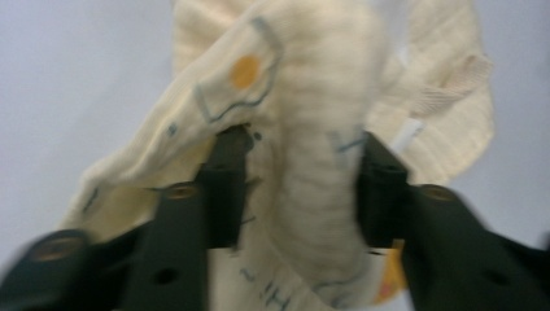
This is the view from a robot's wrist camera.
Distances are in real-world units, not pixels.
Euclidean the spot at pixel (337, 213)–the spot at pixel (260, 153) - 3.8 cm
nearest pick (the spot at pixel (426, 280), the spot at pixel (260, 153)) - the spot at pixel (426, 280)
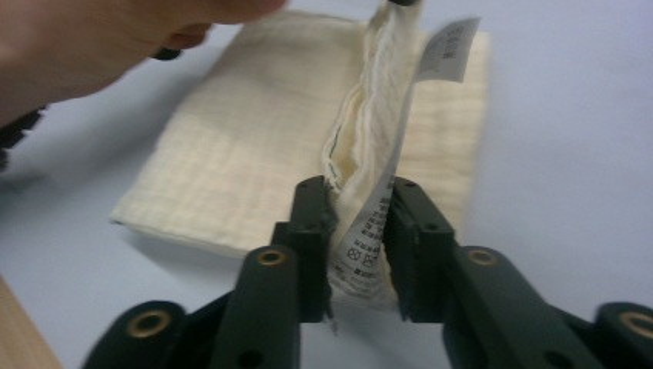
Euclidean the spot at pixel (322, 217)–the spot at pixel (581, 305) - 9.6 cm
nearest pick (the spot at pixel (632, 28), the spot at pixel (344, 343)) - the spot at pixel (344, 343)
